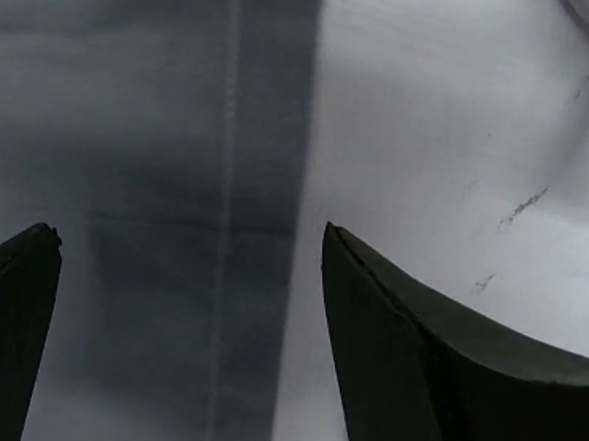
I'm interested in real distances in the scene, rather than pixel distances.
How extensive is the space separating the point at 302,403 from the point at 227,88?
0.323 feet

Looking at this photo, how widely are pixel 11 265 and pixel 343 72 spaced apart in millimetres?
88

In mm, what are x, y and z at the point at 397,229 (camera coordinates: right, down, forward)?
(27, 2, 171)

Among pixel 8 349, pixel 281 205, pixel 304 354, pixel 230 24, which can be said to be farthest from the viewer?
pixel 304 354

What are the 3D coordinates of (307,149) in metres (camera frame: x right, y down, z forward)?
(0.003, -0.018, 0.157)

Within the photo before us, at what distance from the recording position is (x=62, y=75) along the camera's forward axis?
143 millimetres

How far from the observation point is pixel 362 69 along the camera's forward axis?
0.152 metres

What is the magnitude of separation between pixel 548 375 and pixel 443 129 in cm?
10.1

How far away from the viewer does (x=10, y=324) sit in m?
0.112

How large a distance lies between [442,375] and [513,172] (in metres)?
0.105

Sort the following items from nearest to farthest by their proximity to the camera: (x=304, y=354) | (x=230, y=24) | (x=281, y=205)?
(x=230, y=24) → (x=281, y=205) → (x=304, y=354)

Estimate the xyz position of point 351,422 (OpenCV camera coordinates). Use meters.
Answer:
(0.011, 0.039, 0.125)

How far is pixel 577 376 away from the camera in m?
0.066

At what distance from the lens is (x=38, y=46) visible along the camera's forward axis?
5.50 inches

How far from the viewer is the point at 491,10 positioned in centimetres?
15.1

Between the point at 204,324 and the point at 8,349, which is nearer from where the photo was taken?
the point at 8,349

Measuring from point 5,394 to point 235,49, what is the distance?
0.089m

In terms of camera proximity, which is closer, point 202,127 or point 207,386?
point 202,127

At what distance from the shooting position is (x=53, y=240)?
14.2 cm

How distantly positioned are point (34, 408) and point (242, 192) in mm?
95

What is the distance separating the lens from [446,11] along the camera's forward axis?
0.150 meters

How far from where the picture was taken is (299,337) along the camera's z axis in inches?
7.12

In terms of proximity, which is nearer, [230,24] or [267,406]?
[230,24]
